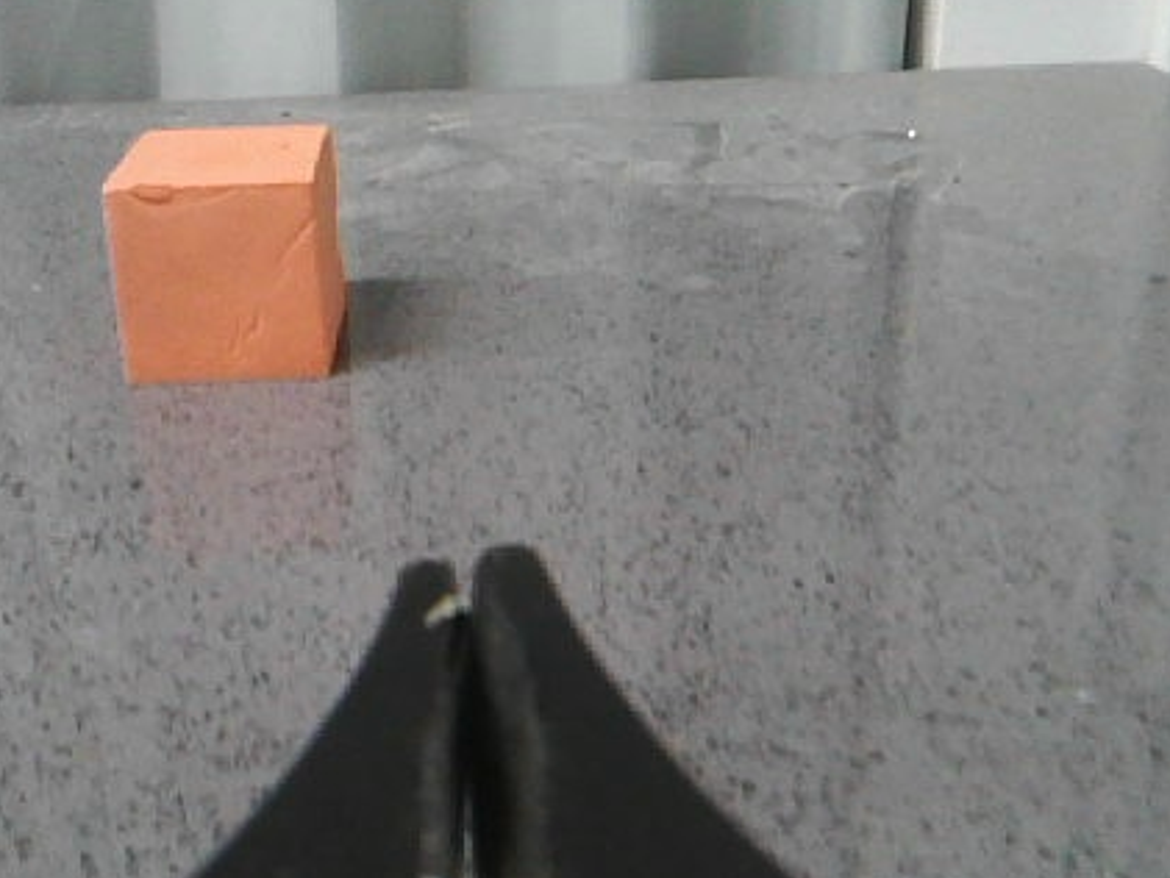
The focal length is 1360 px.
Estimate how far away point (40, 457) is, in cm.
36.4
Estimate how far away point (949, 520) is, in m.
0.318
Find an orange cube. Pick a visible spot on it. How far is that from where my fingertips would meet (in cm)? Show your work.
Where the fingertips would meet: pixel (498, 660), depth ≈ 11.7 cm
Orange cube: pixel (223, 212), depth ≈ 38.5 cm
Ahead = object depth - fingertip depth = 38.5 - 11.7 = 26.8 cm
Right of the fingertips ≈ -7.1 cm
Down from the fingertips ≈ -5.2 cm
Distance = √(ahead² + right² + down²) = √(26.8² + (-7.1)² + (-5.2)²) = 28.2 cm
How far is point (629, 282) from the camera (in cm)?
46.5
